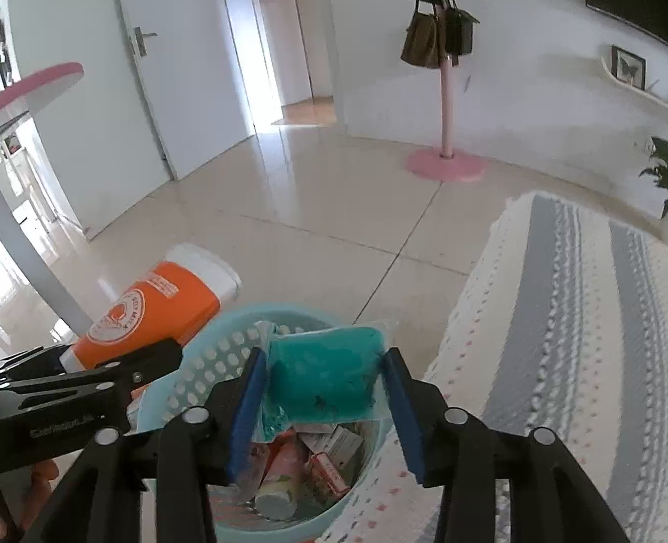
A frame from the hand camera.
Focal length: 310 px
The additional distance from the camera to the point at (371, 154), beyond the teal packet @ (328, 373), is 138.6 cm.
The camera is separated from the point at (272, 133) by 204.2 cm.
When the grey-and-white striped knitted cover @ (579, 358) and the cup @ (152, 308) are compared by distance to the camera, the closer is the cup.
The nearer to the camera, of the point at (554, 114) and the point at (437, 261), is the point at (437, 261).
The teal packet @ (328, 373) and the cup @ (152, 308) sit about 11.0 cm from each other.
